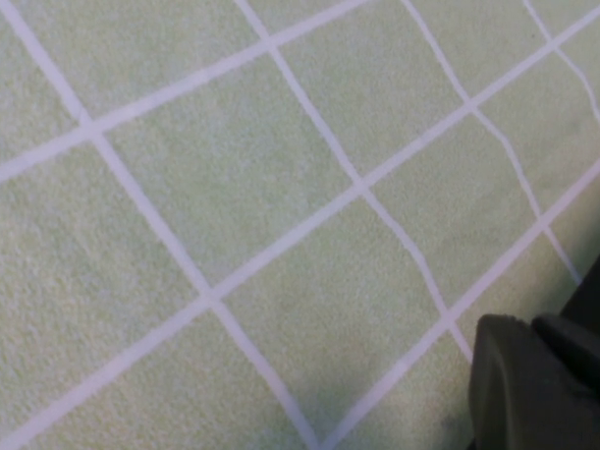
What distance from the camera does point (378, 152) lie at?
14.7 cm

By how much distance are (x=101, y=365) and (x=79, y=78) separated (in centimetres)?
5.5

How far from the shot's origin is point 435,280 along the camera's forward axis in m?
0.146

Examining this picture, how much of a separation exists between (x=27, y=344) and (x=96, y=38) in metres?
0.060

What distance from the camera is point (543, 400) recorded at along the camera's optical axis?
0.081m

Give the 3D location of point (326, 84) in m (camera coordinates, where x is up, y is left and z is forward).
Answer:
(0.034, -0.006, 0.144)

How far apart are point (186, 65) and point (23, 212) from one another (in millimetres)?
46

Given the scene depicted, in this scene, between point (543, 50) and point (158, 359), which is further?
point (543, 50)

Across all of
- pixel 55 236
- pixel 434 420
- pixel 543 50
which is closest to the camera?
pixel 55 236

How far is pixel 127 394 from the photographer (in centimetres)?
10.5

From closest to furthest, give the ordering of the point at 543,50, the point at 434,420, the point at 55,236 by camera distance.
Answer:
the point at 55,236
the point at 434,420
the point at 543,50

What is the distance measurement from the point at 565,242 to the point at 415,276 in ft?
0.188

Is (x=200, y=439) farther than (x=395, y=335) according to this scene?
No

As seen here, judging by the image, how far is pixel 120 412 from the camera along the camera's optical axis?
104mm

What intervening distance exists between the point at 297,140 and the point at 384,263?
0.035m

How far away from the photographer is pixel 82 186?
11.1 cm

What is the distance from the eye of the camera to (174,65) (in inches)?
4.96

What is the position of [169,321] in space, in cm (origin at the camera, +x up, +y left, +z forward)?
(-1.8, 2.5, 11.2)

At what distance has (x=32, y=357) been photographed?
0.100m

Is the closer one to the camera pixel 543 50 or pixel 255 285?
pixel 255 285

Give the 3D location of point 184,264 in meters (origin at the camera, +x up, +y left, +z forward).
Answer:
(-0.008, 0.023, 0.116)

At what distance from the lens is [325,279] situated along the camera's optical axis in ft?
0.429
